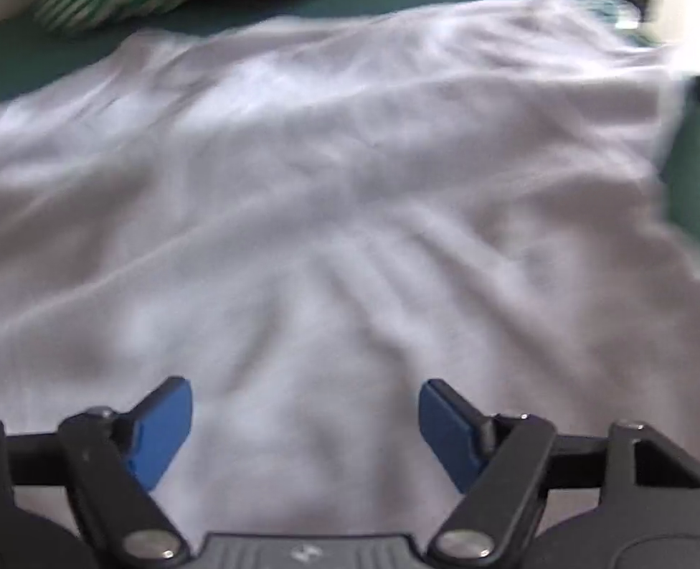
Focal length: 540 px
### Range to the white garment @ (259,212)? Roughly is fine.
roughly 22 cm

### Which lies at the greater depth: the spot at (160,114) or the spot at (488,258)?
the spot at (160,114)

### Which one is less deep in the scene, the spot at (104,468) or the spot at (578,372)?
the spot at (104,468)

